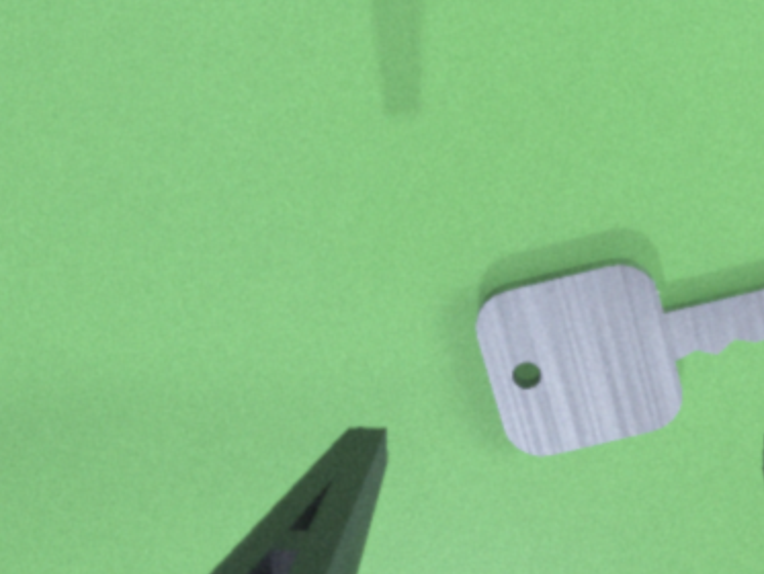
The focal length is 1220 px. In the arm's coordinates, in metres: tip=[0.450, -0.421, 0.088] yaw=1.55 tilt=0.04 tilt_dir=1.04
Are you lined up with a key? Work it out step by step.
Key: at (625, 345)
Going straight down, the gripper lands at: (569, 359)
Gap right in the picture ≈ 0.007 m
Gap up in the picture ≈ 0.002 m
Picture right, in the arm's axes = (cos(yaw), sin(yaw)) = (cos(1.55), sin(1.55)) = (0.021, 1.000)
Picture up, in the arm's axes = (-sin(yaw), cos(yaw)) = (-1.000, 0.021)
Move = gap right · picture right + gap up · picture up = 0.007 · (0.021, 1.000) + 0.002 · (-1.000, 0.021) = (-0.002, 0.007) m
New position = tip + move = (0.450, -0.421) + (-0.002, 0.007) = (0.448, -0.414) m
Distance to move = √((-0.002)² + 0.007²) = 0.007 m
Lined up (within 0.02 m)? 0.007 < 0.02, so yes
